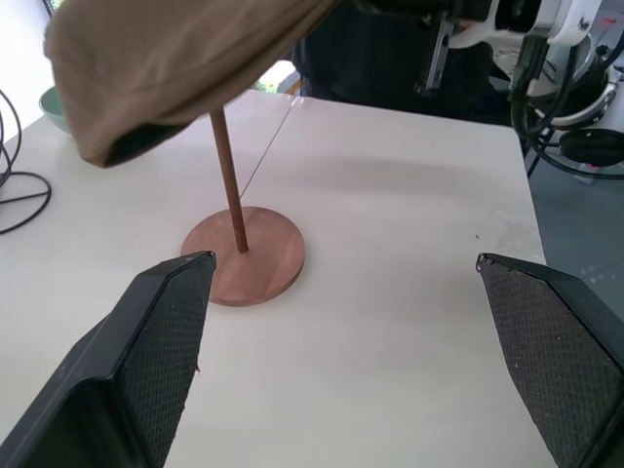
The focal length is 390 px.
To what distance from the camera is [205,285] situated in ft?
0.313

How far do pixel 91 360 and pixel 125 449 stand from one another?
0.017 metres

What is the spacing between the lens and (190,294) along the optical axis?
0.083m

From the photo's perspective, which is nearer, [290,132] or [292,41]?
[292,41]

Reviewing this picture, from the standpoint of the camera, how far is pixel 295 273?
410 mm

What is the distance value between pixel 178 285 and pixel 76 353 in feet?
0.071

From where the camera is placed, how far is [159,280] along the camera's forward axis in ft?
0.246

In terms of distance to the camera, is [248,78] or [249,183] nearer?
[248,78]

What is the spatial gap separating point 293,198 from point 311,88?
50.3 centimetres

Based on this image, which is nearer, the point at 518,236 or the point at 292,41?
the point at 292,41

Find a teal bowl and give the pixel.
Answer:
(54, 108)

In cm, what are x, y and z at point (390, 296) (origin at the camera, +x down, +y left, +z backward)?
(6.4, -8.2, -40.5)

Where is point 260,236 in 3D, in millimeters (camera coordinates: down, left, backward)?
(0, 59, -443)

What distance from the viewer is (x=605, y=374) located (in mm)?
60

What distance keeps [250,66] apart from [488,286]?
139 mm

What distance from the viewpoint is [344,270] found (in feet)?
1.398

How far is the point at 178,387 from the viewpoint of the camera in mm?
77

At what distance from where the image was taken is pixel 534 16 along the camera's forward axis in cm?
22.0
